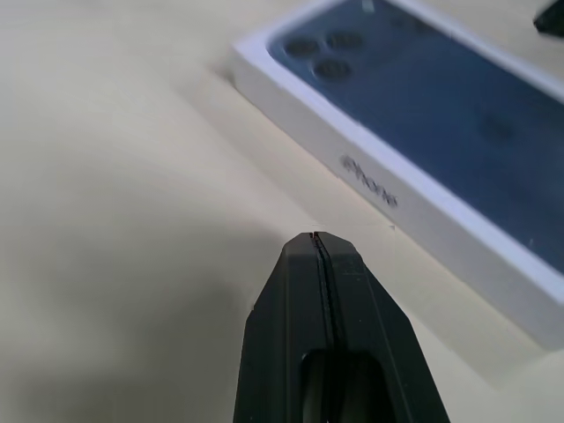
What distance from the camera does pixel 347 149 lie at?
13.7 cm

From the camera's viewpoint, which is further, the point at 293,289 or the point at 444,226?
the point at 444,226

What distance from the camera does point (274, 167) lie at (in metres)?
0.15

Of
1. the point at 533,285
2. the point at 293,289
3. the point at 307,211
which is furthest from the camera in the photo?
the point at 307,211

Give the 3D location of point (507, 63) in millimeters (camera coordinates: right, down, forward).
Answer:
(99, -67, 154)

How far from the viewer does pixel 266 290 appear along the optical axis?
72 mm

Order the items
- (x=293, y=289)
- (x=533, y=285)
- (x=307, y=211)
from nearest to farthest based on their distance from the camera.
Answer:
(x=293, y=289)
(x=533, y=285)
(x=307, y=211)

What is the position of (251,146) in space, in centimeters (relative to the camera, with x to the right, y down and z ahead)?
(-1.3, -3.0, 15.4)

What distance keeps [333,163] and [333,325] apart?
0.10 metres

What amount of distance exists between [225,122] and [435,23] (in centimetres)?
11.0

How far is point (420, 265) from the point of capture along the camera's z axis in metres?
0.13

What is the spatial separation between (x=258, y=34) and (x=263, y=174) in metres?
0.07

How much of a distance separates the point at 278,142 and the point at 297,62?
3.5 cm

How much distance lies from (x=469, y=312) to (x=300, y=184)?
0.08 metres

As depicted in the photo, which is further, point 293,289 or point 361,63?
point 361,63

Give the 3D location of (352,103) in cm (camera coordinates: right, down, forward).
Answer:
(2.8, -4.5, 14.0)

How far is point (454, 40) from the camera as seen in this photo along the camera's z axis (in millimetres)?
160

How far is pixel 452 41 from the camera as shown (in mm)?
159

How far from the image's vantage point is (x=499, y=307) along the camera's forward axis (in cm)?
12.8

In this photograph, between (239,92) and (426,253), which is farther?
(239,92)

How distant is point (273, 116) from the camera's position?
0.16m

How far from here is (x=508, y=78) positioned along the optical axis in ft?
0.49
